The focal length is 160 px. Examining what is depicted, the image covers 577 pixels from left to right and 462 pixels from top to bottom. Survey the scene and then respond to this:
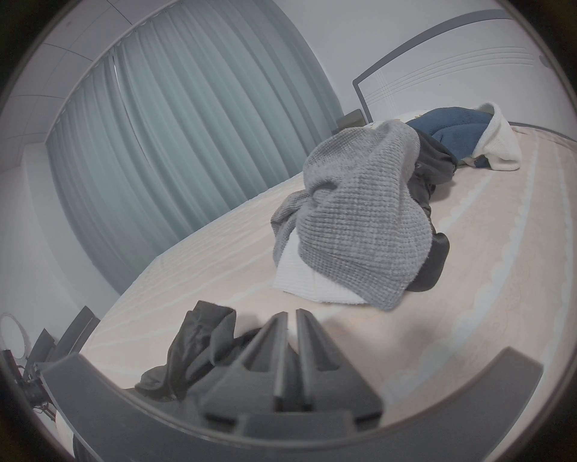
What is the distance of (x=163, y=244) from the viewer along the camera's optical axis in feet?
4.08

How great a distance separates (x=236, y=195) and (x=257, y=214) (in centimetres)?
83.4

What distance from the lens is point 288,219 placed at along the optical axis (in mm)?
232

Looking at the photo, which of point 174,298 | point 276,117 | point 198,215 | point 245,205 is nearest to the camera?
point 174,298

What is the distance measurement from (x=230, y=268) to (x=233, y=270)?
0.043 ft

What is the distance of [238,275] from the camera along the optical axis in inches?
8.86

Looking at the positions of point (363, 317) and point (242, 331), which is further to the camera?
point (242, 331)

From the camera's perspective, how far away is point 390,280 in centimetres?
7.3

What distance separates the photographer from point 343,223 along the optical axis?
0.277ft

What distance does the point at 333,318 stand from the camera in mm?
111

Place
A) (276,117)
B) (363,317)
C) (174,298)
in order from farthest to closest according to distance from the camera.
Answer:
(276,117) → (174,298) → (363,317)

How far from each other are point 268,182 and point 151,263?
1.08 m

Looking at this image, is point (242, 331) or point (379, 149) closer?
point (379, 149)

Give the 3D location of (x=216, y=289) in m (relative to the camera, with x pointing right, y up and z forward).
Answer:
(-0.110, -0.089, 0.218)

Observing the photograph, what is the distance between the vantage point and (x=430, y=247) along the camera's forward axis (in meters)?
0.07

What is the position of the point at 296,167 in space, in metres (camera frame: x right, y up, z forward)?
(0.069, 0.520, 1.239)

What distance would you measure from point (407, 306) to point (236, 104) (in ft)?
4.74

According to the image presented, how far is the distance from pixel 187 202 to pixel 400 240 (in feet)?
4.74

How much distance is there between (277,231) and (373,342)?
0.20 meters

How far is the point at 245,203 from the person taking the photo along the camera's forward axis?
88.3 centimetres

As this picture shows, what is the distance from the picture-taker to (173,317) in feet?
0.65

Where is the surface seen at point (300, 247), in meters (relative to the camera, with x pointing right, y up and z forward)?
(0.009, -0.012, 0.113)

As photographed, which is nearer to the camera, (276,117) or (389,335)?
(389,335)
